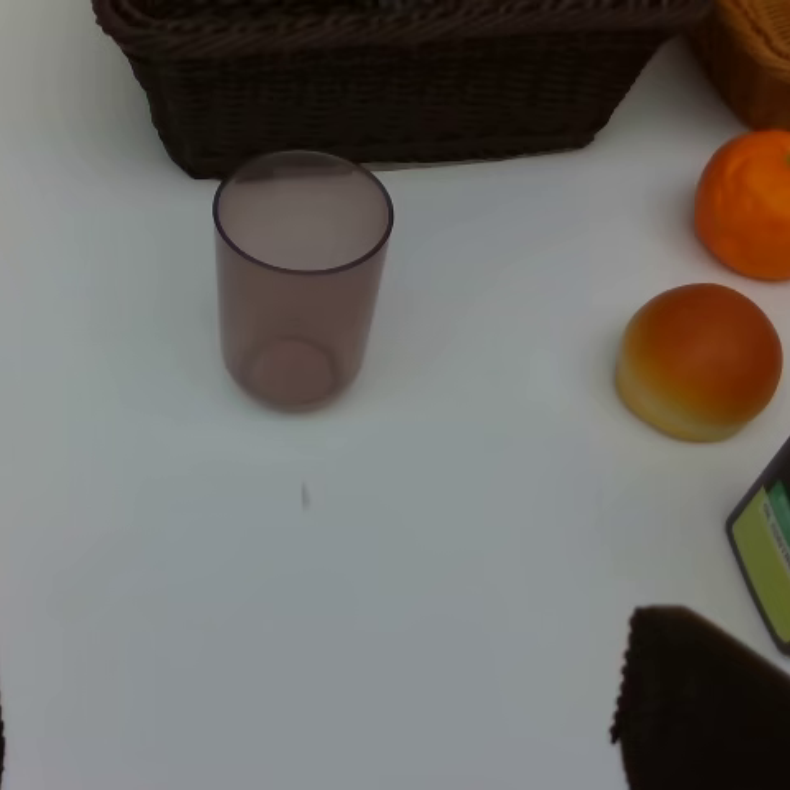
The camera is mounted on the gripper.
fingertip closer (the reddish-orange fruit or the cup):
The cup.
